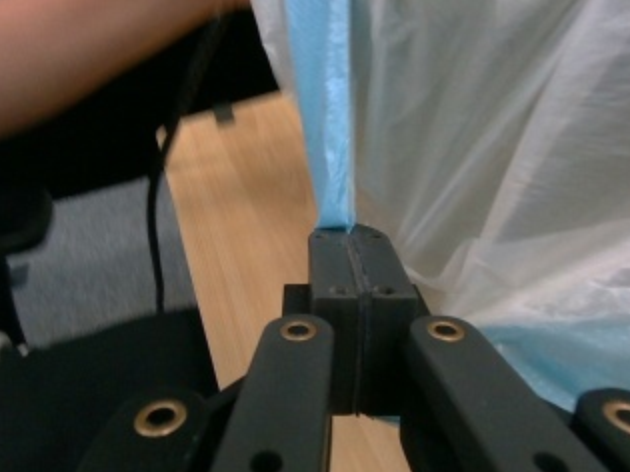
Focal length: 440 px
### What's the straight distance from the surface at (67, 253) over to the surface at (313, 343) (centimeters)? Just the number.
151.9

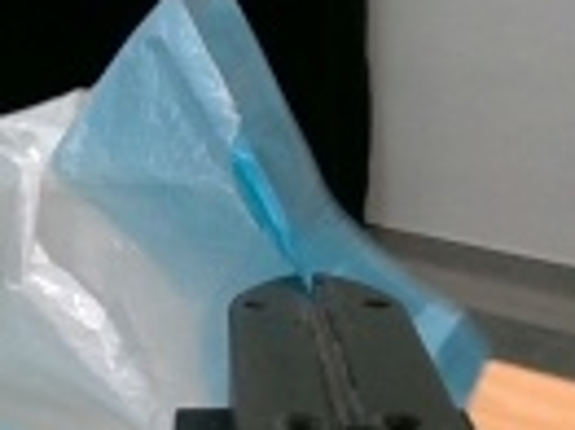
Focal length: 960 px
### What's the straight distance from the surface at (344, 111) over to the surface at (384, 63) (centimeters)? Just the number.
14.4

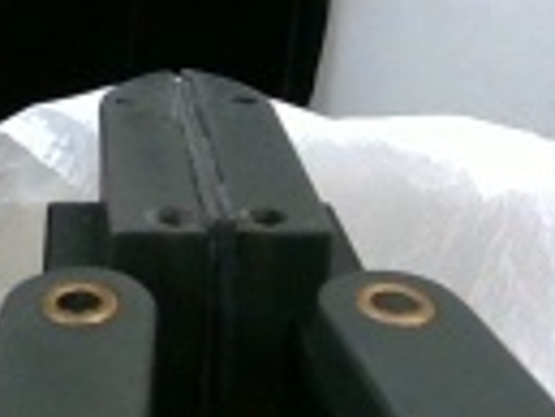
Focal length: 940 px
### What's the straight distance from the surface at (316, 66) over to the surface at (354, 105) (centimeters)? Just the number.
12.2

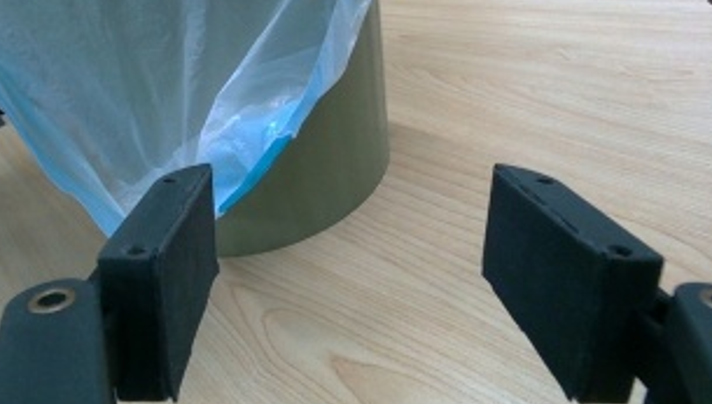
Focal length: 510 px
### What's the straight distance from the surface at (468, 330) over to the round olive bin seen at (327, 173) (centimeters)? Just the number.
10.0

